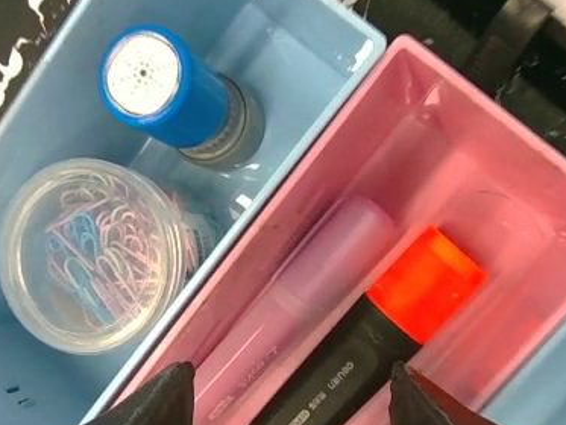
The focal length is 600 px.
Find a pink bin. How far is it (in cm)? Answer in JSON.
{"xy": [421, 144], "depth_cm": 20.8}
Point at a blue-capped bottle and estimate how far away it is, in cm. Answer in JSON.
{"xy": [158, 87], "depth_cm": 15.8}
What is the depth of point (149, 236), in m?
0.186
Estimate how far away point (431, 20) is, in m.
0.208
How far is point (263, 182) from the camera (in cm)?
21.8
